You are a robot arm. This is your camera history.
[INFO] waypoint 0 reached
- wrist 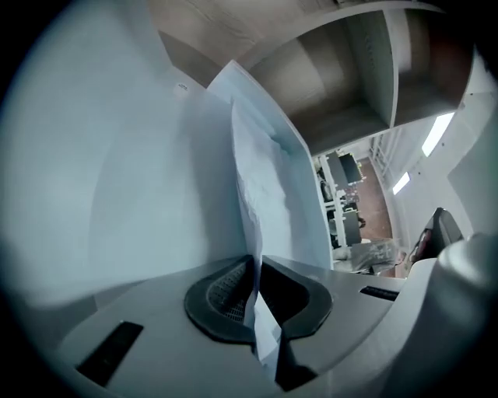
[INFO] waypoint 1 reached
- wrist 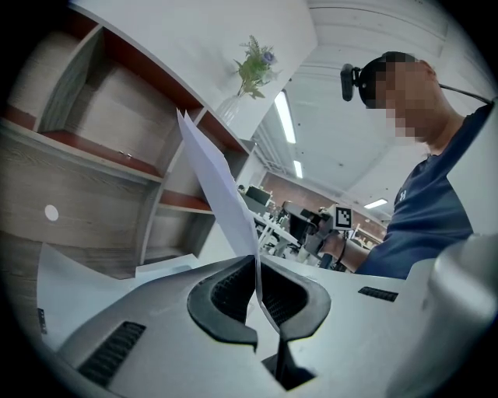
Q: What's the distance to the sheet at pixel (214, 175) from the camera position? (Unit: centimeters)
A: 11.2cm
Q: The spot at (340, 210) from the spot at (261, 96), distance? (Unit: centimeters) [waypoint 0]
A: 226.2cm
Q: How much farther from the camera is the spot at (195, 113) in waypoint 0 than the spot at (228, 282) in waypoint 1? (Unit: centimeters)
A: 2.6cm
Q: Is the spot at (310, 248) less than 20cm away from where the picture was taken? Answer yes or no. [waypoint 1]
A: no
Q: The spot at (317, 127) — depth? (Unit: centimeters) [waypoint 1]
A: 192.3cm
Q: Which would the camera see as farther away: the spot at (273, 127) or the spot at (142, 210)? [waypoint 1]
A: the spot at (273, 127)
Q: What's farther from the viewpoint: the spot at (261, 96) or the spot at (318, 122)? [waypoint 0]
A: the spot at (318, 122)
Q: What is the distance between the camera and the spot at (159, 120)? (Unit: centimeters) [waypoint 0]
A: 7.1cm
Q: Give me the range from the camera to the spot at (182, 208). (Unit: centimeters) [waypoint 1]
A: 32.1cm
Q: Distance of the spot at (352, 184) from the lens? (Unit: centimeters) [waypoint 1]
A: 285.4cm
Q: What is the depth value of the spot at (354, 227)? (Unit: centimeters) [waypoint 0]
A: 158.5cm
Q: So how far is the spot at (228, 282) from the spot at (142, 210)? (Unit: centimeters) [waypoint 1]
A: 38.7cm
